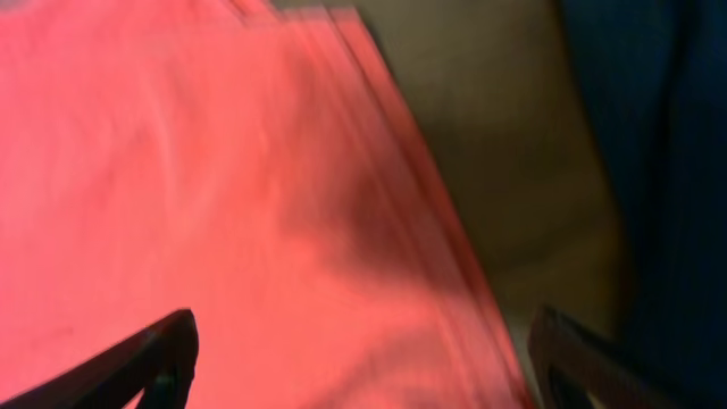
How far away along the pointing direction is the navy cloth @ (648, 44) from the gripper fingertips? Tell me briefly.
Around 92 millimeters to go.
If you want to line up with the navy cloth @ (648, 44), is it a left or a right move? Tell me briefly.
Right, judging by the image.
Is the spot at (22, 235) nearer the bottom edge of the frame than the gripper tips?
No.
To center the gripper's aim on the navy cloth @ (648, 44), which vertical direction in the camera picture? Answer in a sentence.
Shift up, then it points at the navy cloth @ (648, 44).
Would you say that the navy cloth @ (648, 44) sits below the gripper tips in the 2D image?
No.
